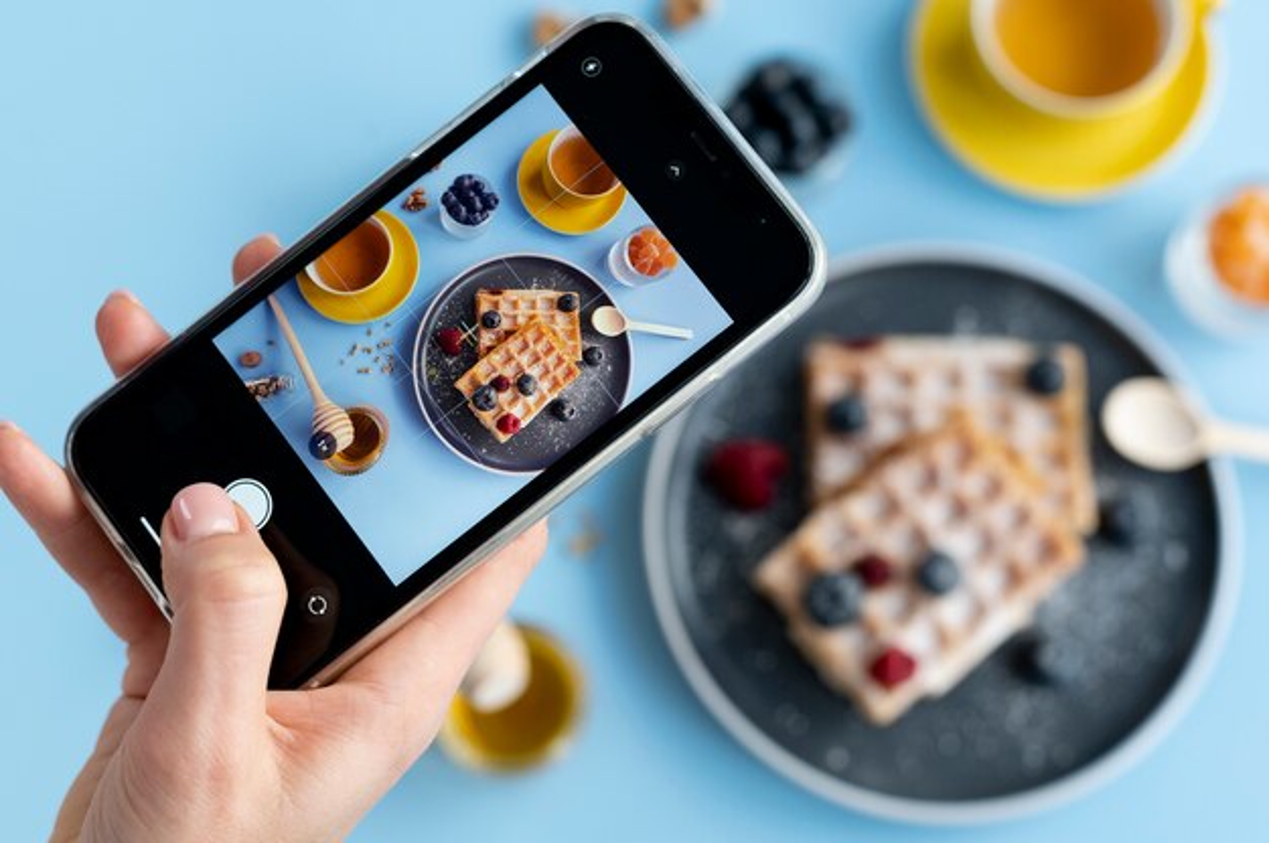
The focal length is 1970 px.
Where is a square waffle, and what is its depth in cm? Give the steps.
Position in the image: (903, 535)
Edges: (809, 657), (1032, 483)
Apparent size = √((1032 − 809)² + (657 − 483)²) = 283 px
Actual size ≈ 12.2 cm
Depth = focal length × actual size / apparent size = 1970 × 12.2 / 283 = 84.9 cm
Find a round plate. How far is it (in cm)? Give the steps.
Position in the image: (994, 710)
Edges: (657, 450), (1201, 677)
Apparent size = √((1201 − 657)² + (677 − 450)²) = 589 px
Actual size ≈ 25.6 cm
Depth = focal length × actual size / apparent size = 1970 × 25.6 / 589 = 85.6 cm
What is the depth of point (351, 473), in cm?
66.1
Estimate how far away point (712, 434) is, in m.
0.863
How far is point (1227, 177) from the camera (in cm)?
91.6
